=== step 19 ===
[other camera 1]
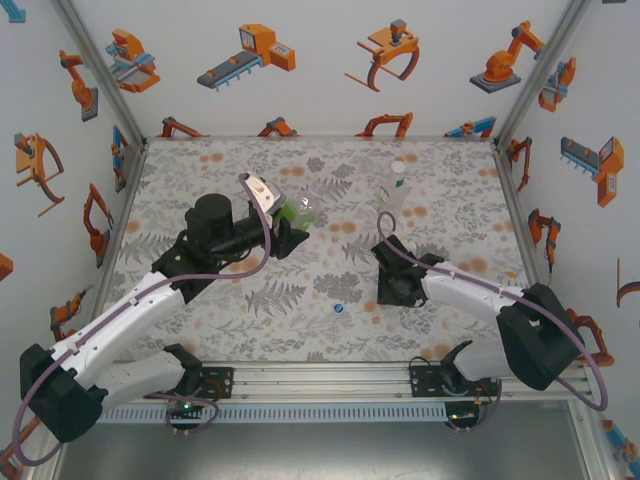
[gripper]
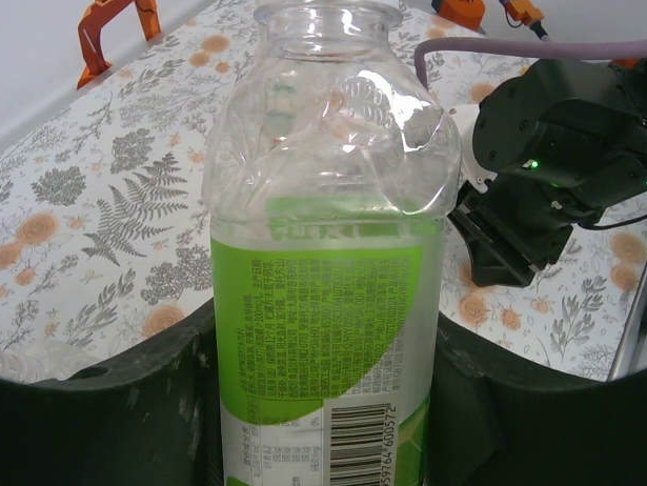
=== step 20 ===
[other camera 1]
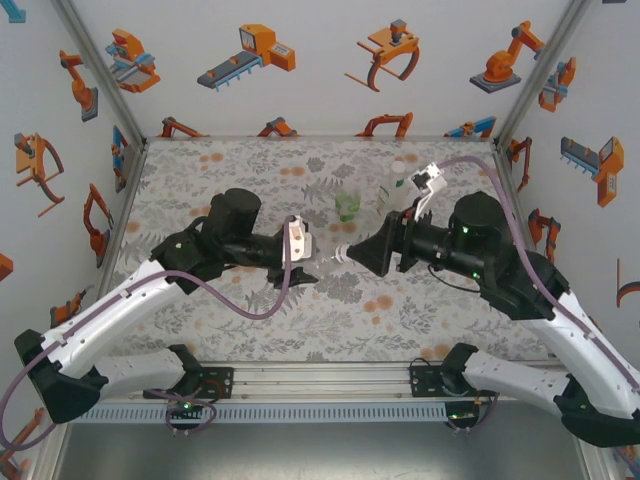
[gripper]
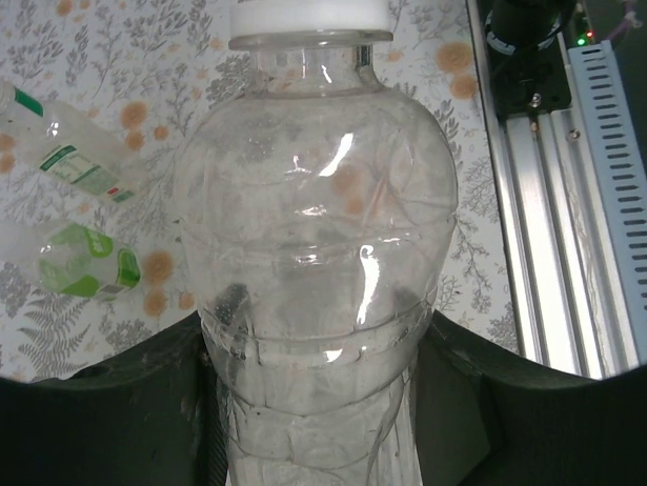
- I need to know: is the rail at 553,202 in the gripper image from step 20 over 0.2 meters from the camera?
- yep
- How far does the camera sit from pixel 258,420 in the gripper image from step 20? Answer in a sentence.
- The distance from the camera to pixel 258,420 in the gripper image from step 20 is 0.081 meters.
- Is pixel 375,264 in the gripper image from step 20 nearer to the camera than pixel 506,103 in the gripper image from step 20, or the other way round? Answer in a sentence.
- The nearer to the camera, of pixel 506,103 in the gripper image from step 20 and pixel 375,264 in the gripper image from step 20, is pixel 375,264 in the gripper image from step 20.
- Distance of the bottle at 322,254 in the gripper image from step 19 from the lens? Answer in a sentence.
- The bottle at 322,254 in the gripper image from step 19 appears at a camera distance of 0.077 meters.
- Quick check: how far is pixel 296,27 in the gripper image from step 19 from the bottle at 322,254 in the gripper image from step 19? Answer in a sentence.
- As the crow flies, pixel 296,27 in the gripper image from step 19 to the bottle at 322,254 in the gripper image from step 19 is 0.049 meters.
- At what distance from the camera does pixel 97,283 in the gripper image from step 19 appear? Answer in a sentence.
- The z-distance from the camera to pixel 97,283 in the gripper image from step 19 is 0.423 meters.
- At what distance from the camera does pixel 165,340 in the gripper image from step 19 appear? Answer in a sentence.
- From where the picture was taken, pixel 165,340 in the gripper image from step 19 is about 0.094 meters away.
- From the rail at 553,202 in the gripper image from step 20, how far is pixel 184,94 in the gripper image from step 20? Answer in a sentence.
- Measured in 3D, the distance from the rail at 553,202 in the gripper image from step 20 to pixel 184,94 in the gripper image from step 20 is 0.448 meters.
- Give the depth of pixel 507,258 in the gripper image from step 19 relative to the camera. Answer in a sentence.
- The distance between the lens and pixel 507,258 in the gripper image from step 19 is 0.354 meters.
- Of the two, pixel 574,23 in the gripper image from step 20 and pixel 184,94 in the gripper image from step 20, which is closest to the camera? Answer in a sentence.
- In the depth comparison of pixel 574,23 in the gripper image from step 20 and pixel 184,94 in the gripper image from step 20, the closer one is pixel 574,23 in the gripper image from step 20.
